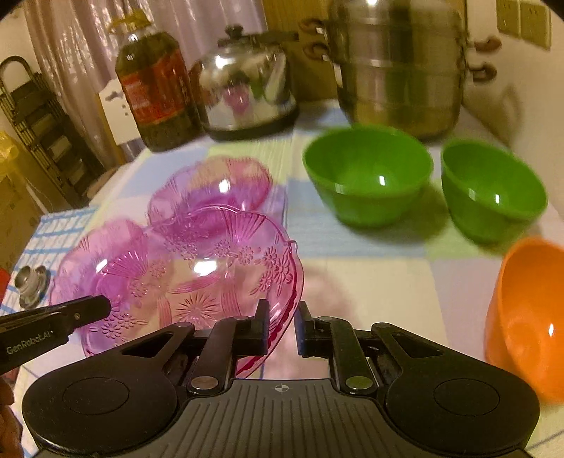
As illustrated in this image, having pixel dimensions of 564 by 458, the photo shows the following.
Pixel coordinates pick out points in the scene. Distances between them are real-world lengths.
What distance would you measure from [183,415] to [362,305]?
225 mm

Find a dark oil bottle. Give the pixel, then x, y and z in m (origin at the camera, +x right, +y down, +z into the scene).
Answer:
[154,92], at (-0.271, -0.324, 0.449)

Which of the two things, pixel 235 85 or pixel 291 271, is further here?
pixel 235 85

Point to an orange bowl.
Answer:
(529, 317)

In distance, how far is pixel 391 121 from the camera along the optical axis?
1.288 feet

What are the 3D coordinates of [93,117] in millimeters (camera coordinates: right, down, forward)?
(-1471, -986, 1492)

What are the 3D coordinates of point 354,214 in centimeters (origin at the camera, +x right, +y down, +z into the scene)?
(7.9, -3.1, 27.4)

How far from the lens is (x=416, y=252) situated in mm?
271

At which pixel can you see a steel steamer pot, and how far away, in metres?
[398, 67], 0.315 metres

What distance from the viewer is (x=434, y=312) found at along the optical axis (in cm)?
22.1

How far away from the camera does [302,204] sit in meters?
0.356

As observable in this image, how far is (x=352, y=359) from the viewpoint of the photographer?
66mm

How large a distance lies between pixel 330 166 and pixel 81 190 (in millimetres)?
2248

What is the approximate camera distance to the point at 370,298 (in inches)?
9.72

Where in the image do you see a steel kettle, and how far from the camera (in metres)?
(243, 92), 0.449 metres

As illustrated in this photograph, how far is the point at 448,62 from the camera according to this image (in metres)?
0.283

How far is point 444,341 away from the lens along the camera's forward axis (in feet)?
0.651

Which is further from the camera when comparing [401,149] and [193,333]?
[401,149]

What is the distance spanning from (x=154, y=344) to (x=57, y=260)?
1188 mm

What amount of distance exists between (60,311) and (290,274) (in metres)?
0.202
